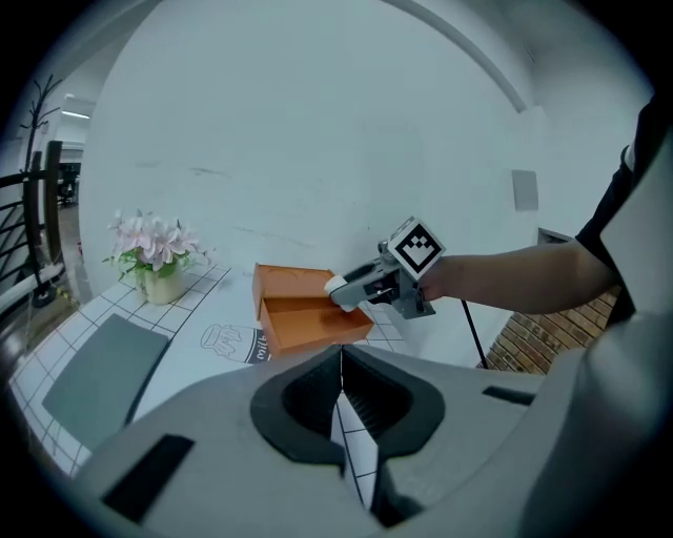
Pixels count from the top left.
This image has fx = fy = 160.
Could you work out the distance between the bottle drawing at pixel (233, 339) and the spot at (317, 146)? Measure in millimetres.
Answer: 541 millimetres
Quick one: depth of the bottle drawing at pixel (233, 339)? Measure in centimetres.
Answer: 26.2 centimetres
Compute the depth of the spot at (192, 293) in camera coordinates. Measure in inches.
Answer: 12.3 inches
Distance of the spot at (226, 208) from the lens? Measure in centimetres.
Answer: 42.1 centimetres
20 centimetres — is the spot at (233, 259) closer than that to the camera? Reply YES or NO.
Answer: NO
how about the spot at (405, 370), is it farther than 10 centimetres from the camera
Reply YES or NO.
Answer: NO
